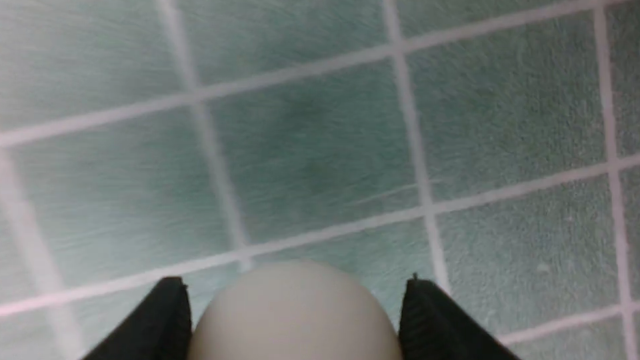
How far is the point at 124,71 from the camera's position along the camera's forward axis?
0.432 feet

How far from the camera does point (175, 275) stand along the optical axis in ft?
0.48

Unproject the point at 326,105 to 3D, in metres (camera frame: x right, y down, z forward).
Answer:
(0.001, -0.018, 0.141)

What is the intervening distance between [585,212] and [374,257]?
0.06m

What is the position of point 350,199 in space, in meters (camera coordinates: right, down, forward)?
(0.007, 0.005, 0.148)

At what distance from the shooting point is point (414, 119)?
14.5cm

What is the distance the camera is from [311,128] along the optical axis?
14.2 centimetres

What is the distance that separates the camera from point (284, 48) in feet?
0.44

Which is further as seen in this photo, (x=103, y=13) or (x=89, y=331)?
(x=89, y=331)

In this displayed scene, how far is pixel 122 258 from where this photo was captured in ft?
0.47

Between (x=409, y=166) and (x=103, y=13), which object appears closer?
(x=103, y=13)

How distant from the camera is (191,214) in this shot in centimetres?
14.3

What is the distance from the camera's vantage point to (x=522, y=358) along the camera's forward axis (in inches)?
6.55

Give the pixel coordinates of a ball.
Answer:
(294, 341)

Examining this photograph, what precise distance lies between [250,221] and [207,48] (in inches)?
1.67

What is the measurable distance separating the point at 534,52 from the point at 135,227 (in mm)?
103

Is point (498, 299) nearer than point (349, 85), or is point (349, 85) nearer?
point (349, 85)

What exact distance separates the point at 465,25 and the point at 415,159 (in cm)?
3.3
